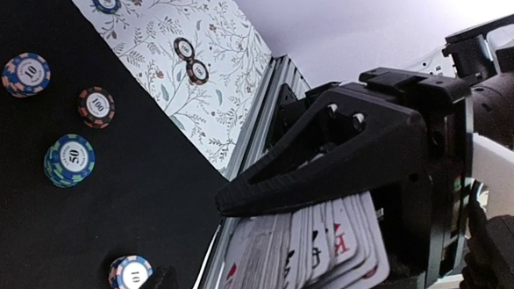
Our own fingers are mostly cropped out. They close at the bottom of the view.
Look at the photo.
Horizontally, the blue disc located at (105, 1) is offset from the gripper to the left.
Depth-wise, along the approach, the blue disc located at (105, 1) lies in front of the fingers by 30 centimeters.
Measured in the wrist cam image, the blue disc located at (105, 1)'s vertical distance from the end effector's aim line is 9 centimeters up.
